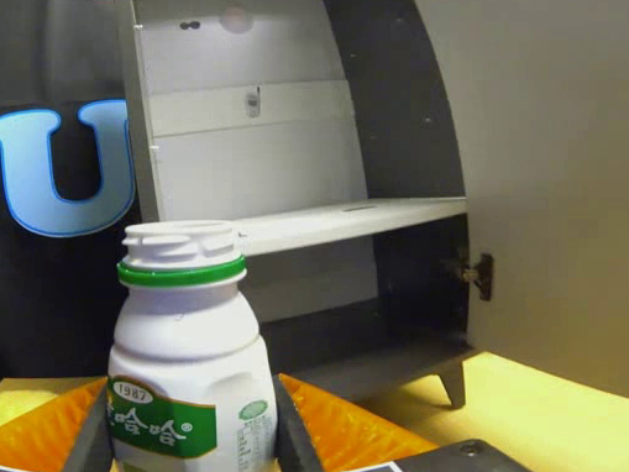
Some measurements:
| the spot at pixel 358,152 z distance from camera (cm) | 69.4 |
| the spot at pixel 131,361 z distance from camera (cm) | 10.1 |
| the spot at pixel 110,141 z distance from camera (cm) | 67.9 |
| the spot at pixel 108,429 z distance from camera (cm) | 10.7 |
| the spot at pixel 443,360 z distance from camera (cm) | 44.6 |
